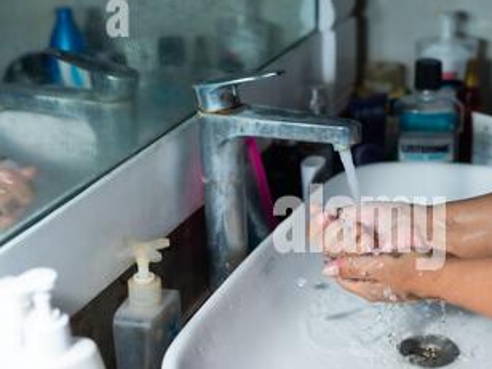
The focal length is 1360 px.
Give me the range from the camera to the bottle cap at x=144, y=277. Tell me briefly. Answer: Somewhere near 1.4 metres.
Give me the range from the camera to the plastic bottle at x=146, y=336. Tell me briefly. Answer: Somewhere near 1.4 metres.
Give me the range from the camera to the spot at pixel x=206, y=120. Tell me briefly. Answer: Somewhere near 1.5 metres.
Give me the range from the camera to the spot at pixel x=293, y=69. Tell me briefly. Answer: Somewhere near 2.0 metres.
